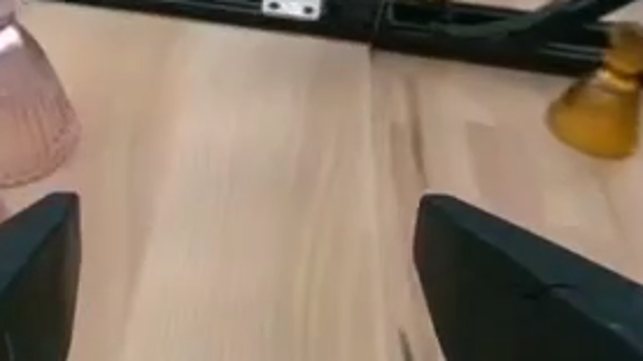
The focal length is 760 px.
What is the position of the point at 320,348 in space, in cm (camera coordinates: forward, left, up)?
(27.6, 0.2, -5.8)

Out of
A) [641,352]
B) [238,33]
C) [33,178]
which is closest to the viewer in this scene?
[641,352]

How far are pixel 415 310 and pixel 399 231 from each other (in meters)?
0.051

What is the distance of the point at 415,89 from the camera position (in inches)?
24.15

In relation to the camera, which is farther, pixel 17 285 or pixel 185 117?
pixel 185 117

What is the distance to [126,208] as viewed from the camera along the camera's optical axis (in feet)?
0.998

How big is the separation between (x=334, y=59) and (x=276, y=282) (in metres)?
0.153

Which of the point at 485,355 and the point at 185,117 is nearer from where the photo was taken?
the point at 485,355

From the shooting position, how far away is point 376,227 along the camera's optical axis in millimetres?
326

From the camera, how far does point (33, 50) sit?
0.288 metres

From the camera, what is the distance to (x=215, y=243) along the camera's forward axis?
30.1 cm

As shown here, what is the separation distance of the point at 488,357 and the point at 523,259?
13 mm

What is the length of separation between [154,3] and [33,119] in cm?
35.0

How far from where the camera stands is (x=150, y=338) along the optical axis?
26.4 centimetres

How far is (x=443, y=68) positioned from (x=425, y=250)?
54.8 cm

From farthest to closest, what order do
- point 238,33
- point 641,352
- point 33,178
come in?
point 238,33 > point 33,178 > point 641,352

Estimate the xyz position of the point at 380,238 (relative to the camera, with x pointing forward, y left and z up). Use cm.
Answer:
(32.2, -2.2, -2.3)

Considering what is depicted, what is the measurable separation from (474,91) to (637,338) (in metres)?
0.566

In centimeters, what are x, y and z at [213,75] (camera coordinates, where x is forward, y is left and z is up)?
(37.8, 5.5, 5.3)

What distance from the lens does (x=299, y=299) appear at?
290 mm

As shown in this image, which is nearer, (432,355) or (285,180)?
(285,180)

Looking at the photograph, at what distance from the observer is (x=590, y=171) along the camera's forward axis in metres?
0.581

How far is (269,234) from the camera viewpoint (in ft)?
1.020
